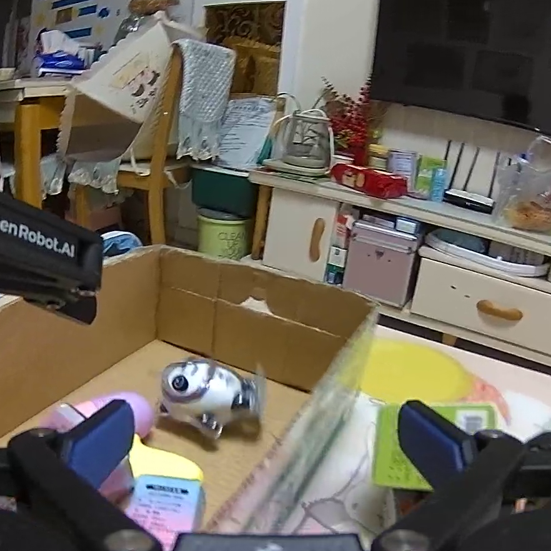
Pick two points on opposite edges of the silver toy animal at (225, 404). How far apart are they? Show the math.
Real span ≈ 7.4 cm
Endpoints: (160, 383), (261, 416)
Apparent span = √((261 - 160)² + (416 - 383)²) = 106 px
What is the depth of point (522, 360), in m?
1.22
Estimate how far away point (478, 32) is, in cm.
116.0
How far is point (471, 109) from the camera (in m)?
1.26
